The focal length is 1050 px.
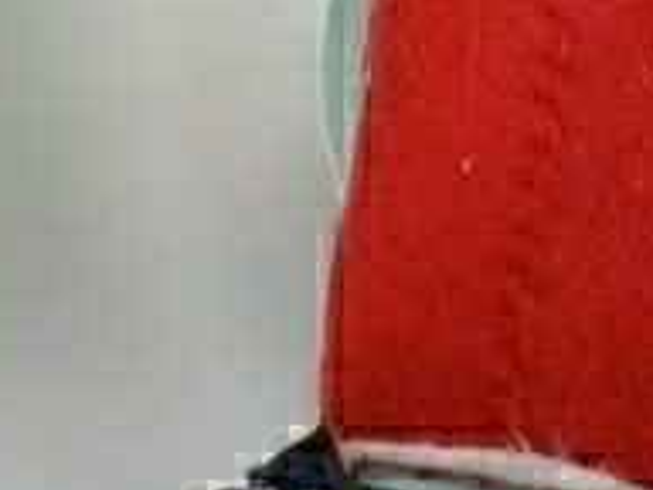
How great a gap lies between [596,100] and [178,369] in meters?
0.263

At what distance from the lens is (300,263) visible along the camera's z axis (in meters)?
0.396

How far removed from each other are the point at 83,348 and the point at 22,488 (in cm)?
5.6

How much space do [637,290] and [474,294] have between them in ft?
0.075

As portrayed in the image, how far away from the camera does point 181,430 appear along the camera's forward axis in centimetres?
38.7

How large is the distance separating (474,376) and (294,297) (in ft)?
0.831

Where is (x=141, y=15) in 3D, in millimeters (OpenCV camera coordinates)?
(-69, -86, 396)

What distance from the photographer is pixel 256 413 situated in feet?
1.281

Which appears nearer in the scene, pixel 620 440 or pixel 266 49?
pixel 620 440

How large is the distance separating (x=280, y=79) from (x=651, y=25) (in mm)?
254

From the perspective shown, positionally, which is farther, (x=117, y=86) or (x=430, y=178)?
(x=117, y=86)

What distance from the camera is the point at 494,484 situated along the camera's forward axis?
138 mm

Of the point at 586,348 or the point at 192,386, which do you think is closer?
the point at 586,348

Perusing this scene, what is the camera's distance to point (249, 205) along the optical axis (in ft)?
1.298

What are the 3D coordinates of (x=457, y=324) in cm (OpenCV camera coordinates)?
(1.8, 1.1, 14.6)

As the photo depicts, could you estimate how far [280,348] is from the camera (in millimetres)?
393

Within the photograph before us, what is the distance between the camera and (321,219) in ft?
1.306

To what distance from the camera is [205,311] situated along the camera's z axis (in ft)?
1.283

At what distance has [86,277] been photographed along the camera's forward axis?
1.275ft

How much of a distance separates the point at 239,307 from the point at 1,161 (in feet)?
0.340

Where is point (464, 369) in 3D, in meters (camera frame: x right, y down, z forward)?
(0.019, 0.017, 0.145)
